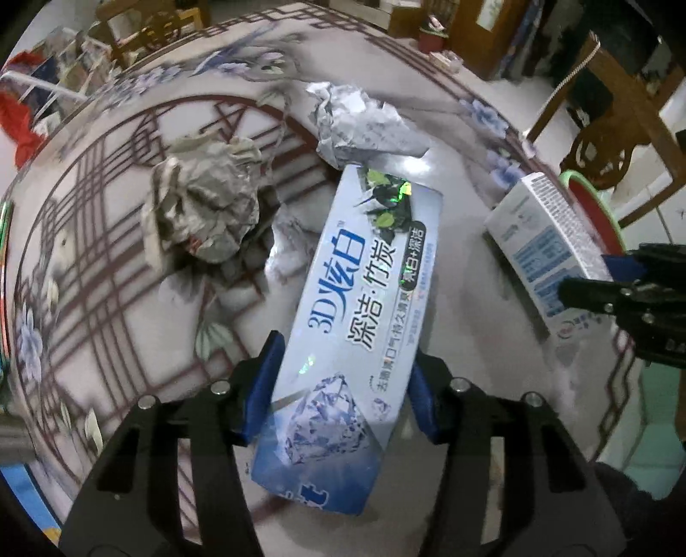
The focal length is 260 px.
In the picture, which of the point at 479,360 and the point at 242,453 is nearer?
the point at 242,453

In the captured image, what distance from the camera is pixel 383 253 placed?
101 millimetres

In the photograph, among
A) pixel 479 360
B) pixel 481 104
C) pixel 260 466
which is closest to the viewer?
pixel 260 466

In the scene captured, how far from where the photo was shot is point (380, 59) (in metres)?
0.25

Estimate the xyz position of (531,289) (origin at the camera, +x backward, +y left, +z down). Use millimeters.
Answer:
(-144, -128, 14)

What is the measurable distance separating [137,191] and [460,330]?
276 mm

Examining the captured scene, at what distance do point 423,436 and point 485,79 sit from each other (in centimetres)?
249.7

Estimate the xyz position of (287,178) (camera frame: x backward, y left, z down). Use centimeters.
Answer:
(-18.1, 3.8, -6.6)

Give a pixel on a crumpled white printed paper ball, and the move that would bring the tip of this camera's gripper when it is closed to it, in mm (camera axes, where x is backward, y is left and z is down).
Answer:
(360, 129), offset (-5, -11, -114)

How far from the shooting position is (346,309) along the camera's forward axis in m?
0.09

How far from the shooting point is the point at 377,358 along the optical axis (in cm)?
9.0

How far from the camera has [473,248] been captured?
0.571ft

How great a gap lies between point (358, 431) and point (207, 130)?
0.827ft

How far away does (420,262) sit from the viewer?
101 millimetres

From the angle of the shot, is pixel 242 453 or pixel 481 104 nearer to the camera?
pixel 242 453

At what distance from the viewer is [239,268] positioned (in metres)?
0.16

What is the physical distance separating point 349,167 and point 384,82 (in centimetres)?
20.3

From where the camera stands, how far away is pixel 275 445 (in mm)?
78
